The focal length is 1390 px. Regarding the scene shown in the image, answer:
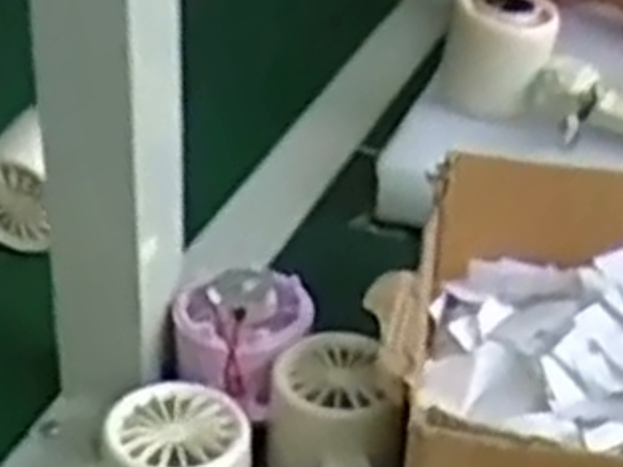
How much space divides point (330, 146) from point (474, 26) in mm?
105

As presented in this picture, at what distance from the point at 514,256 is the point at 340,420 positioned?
0.161m

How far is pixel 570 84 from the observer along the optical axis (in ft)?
2.307

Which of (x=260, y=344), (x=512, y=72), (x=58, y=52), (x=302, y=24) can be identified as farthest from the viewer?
(x=302, y=24)

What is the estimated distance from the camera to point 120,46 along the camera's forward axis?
485 millimetres

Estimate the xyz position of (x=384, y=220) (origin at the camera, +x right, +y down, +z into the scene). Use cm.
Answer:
(3.7, -0.6, 70.3)

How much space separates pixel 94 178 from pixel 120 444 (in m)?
0.098

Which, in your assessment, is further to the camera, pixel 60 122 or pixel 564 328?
pixel 564 328

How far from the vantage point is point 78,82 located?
49.7 centimetres

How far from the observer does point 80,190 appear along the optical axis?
523mm

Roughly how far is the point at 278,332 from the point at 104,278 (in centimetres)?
7.2

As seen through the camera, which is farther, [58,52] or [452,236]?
[452,236]

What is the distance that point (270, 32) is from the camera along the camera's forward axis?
3.395ft

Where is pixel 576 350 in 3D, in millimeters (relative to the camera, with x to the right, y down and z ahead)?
(108, 48, 566)

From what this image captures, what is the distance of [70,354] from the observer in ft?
1.853

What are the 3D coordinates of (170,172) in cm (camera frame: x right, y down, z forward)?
(-5.4, -2.3, 53.6)

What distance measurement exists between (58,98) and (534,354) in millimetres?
214

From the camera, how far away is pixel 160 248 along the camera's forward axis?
1.793ft

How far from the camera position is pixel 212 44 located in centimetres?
105.7

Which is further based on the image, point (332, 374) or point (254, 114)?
point (254, 114)

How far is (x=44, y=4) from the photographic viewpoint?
487mm

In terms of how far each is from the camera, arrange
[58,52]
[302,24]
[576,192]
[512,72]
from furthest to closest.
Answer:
[302,24] → [512,72] → [576,192] → [58,52]

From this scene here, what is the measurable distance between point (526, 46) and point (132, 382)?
0.284 metres
